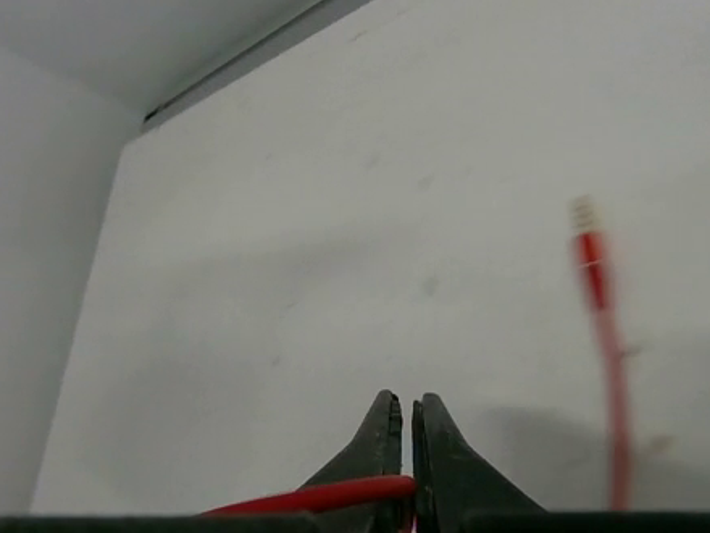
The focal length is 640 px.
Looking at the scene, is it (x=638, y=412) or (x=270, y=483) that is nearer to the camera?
(x=638, y=412)

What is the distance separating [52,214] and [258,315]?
46.2 centimetres

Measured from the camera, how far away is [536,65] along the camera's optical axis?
22.8 cm

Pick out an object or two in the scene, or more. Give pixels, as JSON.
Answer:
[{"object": "cable", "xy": [315, 495]}]

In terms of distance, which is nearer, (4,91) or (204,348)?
(204,348)

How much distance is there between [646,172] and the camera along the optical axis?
0.179 metres

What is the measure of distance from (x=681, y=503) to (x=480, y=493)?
0.296 feet

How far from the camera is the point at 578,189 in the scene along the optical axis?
197 millimetres

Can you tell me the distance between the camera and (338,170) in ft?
1.033

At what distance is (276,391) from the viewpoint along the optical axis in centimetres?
30.0

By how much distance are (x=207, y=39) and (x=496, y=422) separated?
0.480m

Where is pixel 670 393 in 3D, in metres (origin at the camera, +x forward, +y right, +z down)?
(0.154, 0.081, 0.032)

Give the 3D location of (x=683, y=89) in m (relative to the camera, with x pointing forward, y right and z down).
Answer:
(0.178, 0.095, -0.051)

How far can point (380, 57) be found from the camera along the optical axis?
1.035ft

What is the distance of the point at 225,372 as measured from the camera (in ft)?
1.131

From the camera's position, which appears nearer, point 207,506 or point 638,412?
point 638,412

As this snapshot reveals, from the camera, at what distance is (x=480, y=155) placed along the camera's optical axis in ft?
0.779
